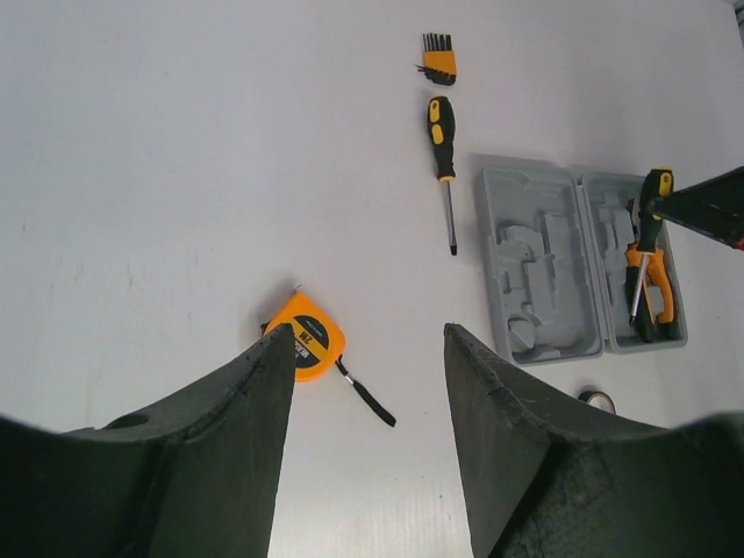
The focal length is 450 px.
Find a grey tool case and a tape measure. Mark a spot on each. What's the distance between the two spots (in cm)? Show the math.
Grey tool case: at (556, 231), depth ≈ 47.7 cm
Tape measure: at (319, 337), depth ≈ 35.4 cm
Offset across the image ≈ 25.4 cm
Depth offset = 47.7 - 35.4 = 12.3 cm
Straight-line distance = sqrt(offset across the image^2 + depth offset^2) = sqrt(25.4^2 + 12.3^2) = 28.2 cm
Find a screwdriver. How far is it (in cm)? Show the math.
Pixel: (440, 116)
Edges: (439, 96), (451, 254)
Size in pixels = sqrt((451 - 439)^2 + (254 - 96)^2) = 158 px
Physical size ≈ 15.5 cm
Distance = focal length * physical size / size in pixels = 450 * 15.5 / 158 = 44.1 cm
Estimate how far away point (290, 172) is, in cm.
39.3
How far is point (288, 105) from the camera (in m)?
0.405
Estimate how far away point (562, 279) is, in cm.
46.8
